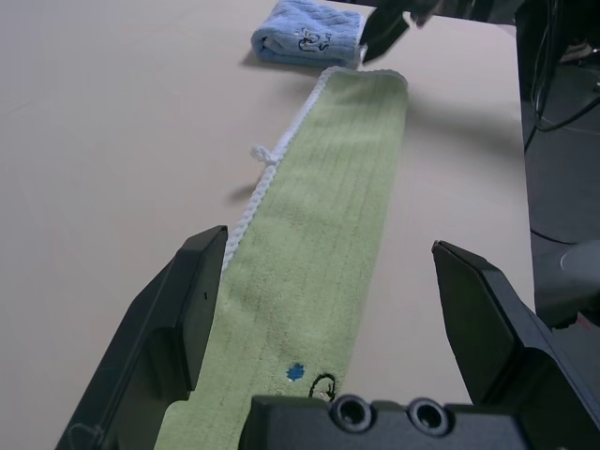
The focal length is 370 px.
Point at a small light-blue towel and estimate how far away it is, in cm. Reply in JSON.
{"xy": [305, 32], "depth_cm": 45.6}
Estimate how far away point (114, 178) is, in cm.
33.7
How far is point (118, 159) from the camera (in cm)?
35.2
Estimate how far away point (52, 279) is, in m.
0.27
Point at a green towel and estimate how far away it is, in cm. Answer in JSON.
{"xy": [296, 278], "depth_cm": 27.2}
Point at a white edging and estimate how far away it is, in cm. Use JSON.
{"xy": [279, 150], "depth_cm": 36.8}
